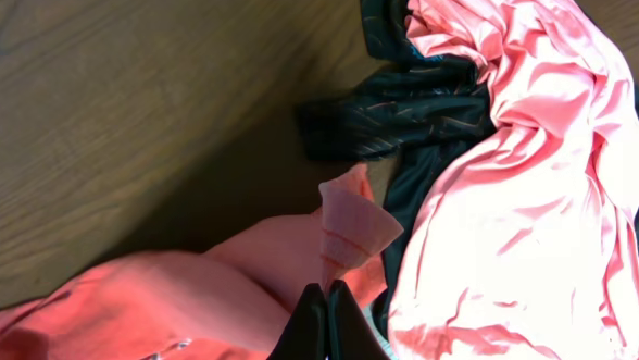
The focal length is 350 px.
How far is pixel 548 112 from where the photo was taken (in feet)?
1.152

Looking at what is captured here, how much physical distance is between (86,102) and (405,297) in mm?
448

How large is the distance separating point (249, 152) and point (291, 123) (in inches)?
2.42

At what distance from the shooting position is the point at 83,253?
44.2cm

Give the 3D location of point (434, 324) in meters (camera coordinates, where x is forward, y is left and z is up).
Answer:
(0.414, -0.136, -0.171)

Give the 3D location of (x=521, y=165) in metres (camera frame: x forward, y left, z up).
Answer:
(0.358, -0.208, 0.015)

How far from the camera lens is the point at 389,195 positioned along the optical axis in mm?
412

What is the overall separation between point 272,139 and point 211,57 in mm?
121

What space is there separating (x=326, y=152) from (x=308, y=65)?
10.3 cm

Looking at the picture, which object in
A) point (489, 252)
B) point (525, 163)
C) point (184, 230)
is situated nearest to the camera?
point (525, 163)

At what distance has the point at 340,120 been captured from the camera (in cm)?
40.6

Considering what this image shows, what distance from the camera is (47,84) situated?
1.406ft

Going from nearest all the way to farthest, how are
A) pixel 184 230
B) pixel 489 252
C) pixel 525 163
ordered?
pixel 525 163
pixel 489 252
pixel 184 230

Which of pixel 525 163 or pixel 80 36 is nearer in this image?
pixel 525 163

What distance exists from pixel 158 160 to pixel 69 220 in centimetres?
13.9

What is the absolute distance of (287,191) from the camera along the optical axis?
1.385ft

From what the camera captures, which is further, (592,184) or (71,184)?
(71,184)

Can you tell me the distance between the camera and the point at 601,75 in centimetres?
34.4

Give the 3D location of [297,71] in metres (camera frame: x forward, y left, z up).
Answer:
(0.411, 0.026, 0.127)

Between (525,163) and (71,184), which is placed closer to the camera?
(525,163)

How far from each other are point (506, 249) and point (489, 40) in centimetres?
22.8

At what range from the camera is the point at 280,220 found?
16.24 inches

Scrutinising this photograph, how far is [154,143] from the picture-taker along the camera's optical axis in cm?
42.7
